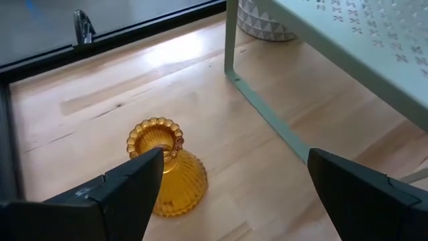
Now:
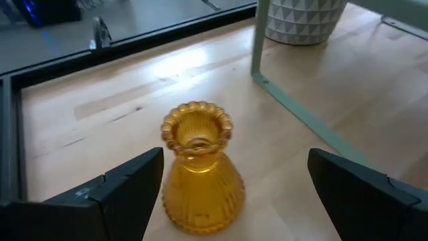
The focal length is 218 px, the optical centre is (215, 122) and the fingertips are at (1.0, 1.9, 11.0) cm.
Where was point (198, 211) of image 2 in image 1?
[164, 201]
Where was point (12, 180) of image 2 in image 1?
[8, 173]
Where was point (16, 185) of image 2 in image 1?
[13, 178]
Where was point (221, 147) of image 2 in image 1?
[177, 152]
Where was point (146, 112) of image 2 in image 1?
[127, 109]
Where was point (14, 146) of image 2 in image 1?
[7, 140]
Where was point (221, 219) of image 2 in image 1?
[182, 206]
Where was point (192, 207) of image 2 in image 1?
[159, 198]
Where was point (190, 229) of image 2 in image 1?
[159, 214]
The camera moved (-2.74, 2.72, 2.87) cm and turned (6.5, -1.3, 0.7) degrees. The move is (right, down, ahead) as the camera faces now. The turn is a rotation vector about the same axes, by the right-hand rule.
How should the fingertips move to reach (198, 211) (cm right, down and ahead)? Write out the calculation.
Match in image 1: (164, 201)
Lens distortion: small
Without the rotation = (164, 201) rotated by (-6.5, 1.3, -0.7) degrees = (168, 230)
Parallax in x = 168 − 198 = -30 px
Pixels from centre = 168 − 215 = -47 px
Depth = (focal length × move right − pixels from centre × move ahead) ÷ parallax = (218 × (-2.74) − (-47) × 2.87) ÷ (-30) = (-597.32 − (-134.89)) ÷ (-30) = -462.43 ÷ (-30) = 15.4 cm
Right of the camera = (x − centre x) × depth ÷ focal length = (198 − 215) × 15.4 ÷ 218 = -1.2 cm
Down from the camera = (y − centre y) × depth ÷ focal length = (211 − 122) × 15.4 ÷ 218 = 6.3 cm
From the fingertips = (right, down, depth) − fingertips = (-1.2, 6.3, 15.4) − (1.0, 1.9, 11.0) = (-2.2, 4.4, 4.4) cm
Between the fingers? no
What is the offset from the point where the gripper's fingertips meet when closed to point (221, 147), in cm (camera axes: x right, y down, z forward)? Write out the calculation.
Match in image 1: (177, 152)
Lens distortion: small
Without the rotation = (177, 152) rotated by (-6.5, 1.3, -0.7) degrees = (182, 178)
Parallax in x = 182 − 221 = -39 px
Pixels from centre = 182 − 215 = -33 px
Depth = (focal length × move right − pixels from centre × move ahead) ÷ parallax = (218 × (-2.74) − (-33) × 2.87) ÷ (-39) = (-597.32 − (-94.71)) ÷ (-39) = -502.61 ÷ (-39) = 12.9 cm
Right of the camera = (x − centre x) × depth ÷ focal length = (221 − 215) × 12.9 ÷ 218 = 0.4 cm
Down from the camera = (y − centre y) × depth ÷ focal length = (147 − 122) × 12.9 ÷ 218 = 1.5 cm
From the fingertips = (right, down, depth) − fingertips = (0.4, 1.5, 12.9) − (1.0, 1.9, 11.0) = (-0.6, -0.4, 1.9) cm
Between the fingers? no
